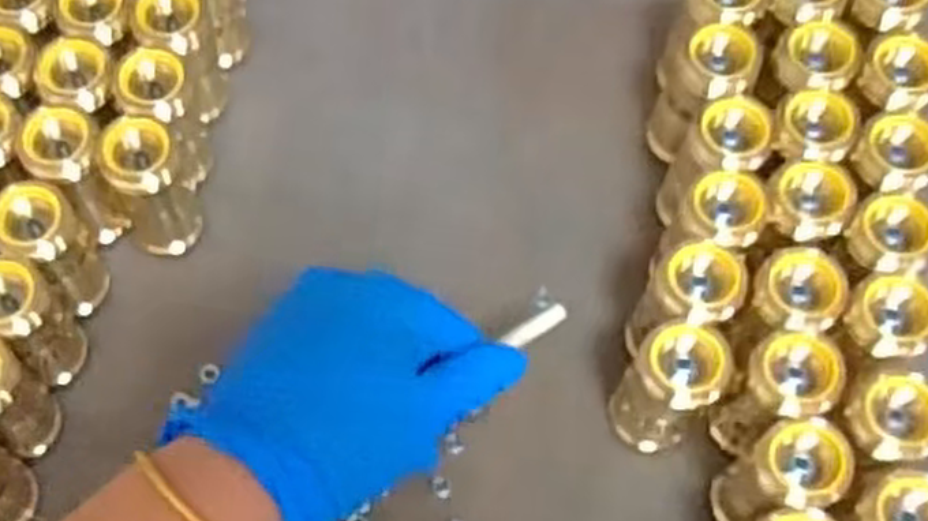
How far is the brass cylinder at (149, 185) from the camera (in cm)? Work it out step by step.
Endpoints: (151, 118), (151, 254)
Physical size ≈ 5.7 cm
Apparent size = 254 − 118 = 136 px
Focal length ≈ 1060 px
Distance = focal length × physical size ÷ apparent size = 1060 × 5.7 ÷ 136 = 44.4 cm
